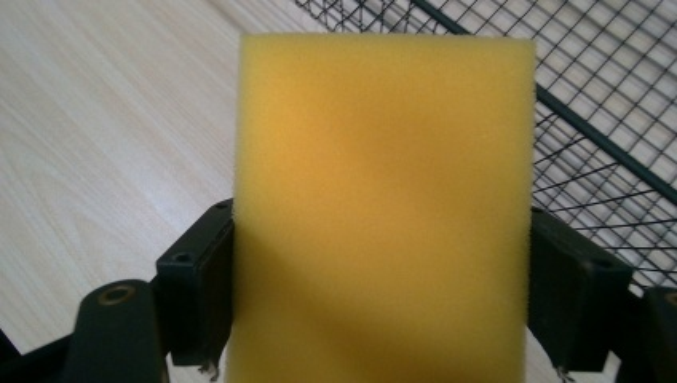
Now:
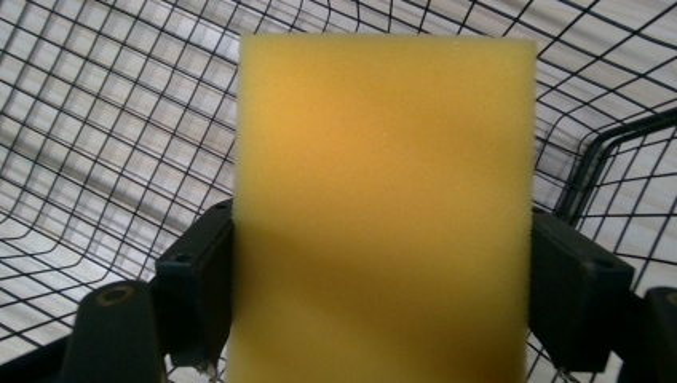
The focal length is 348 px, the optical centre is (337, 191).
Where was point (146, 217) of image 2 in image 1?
hidden
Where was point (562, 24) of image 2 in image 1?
out of view
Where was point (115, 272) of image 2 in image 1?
hidden
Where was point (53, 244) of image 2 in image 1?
hidden
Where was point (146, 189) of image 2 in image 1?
hidden
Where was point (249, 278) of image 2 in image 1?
moved
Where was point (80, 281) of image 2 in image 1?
hidden
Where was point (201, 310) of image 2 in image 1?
on the gripper
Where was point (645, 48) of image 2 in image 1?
out of view
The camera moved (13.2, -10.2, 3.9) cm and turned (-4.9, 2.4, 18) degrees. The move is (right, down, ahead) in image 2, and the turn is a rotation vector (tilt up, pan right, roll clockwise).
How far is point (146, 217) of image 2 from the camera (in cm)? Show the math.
Match in image 1: hidden, so can't triangulate
Depth ≈ 15.1 cm
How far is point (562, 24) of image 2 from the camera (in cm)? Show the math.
Match in image 1: out of view, so can't triangulate
Depth ≈ 14.2 cm
